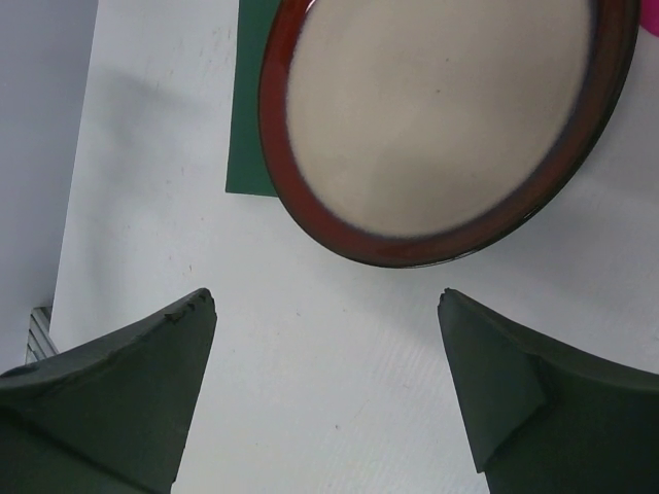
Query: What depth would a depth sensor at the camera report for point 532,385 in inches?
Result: About 3.2 inches.
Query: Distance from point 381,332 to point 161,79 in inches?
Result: About 12.8 inches.
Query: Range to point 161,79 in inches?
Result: About 15.3 inches.
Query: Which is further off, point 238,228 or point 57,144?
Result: Point 57,144.
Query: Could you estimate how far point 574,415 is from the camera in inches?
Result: About 2.7 inches.
